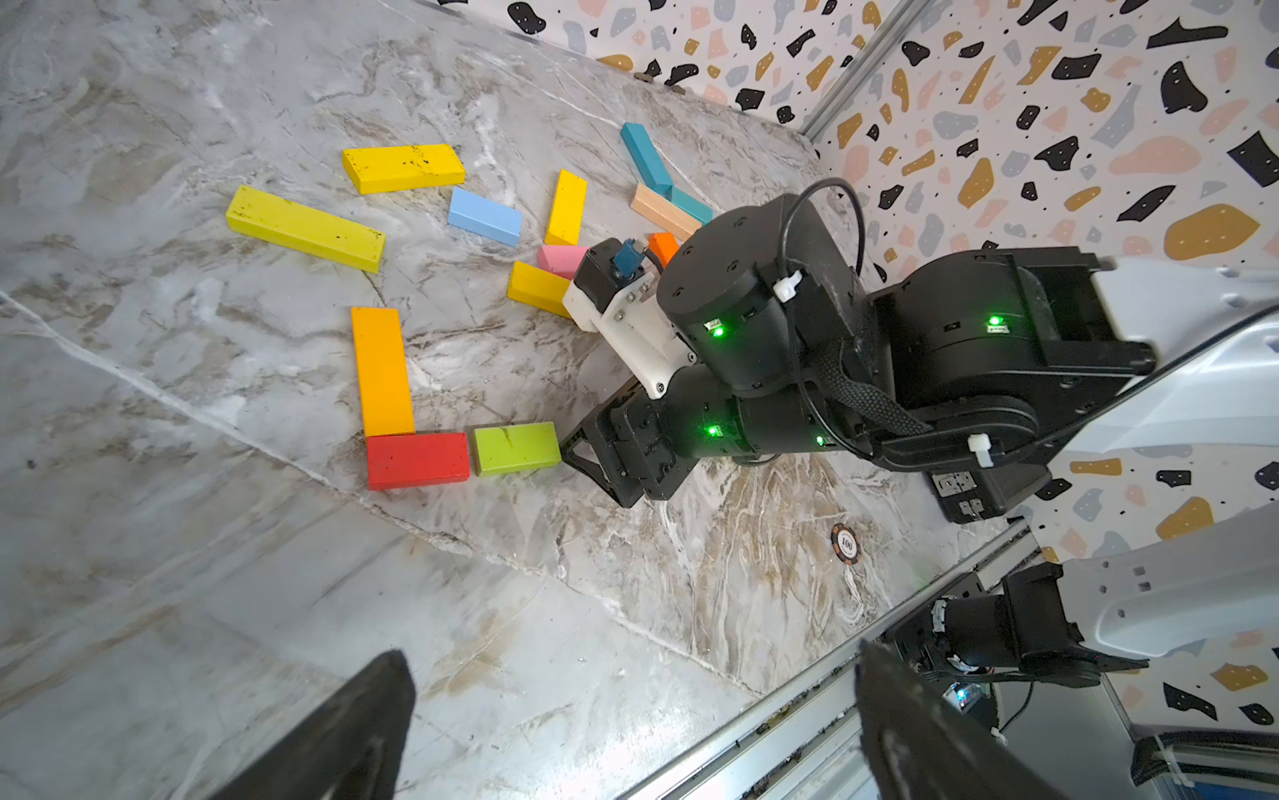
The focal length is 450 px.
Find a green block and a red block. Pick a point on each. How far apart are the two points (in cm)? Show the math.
Green block: pixel (513, 448), depth ~ 32.5 cm
Red block: pixel (415, 459), depth ~ 29.0 cm
Gap across the image ~ 5.4 cm
Depth gap = 32.5 - 29.0 = 3.5 cm
Straight-line distance = sqrt(gap across the image**2 + depth gap**2) = sqrt(5.4**2 + 3.5**2) = 6.4 cm
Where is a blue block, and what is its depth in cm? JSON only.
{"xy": [477, 215], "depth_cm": 38.6}
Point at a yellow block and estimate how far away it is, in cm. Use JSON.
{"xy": [268, 218], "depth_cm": 30.6}
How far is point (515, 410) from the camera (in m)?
0.351
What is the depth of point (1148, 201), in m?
0.553
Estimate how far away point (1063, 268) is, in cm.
18.6
